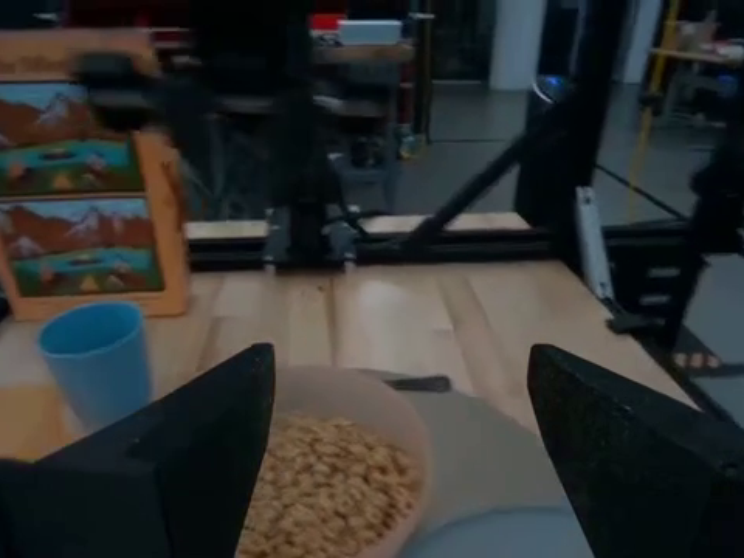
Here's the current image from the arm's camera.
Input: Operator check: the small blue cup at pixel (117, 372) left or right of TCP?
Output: Left.
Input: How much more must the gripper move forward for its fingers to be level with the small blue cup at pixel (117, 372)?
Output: 0.236 m.
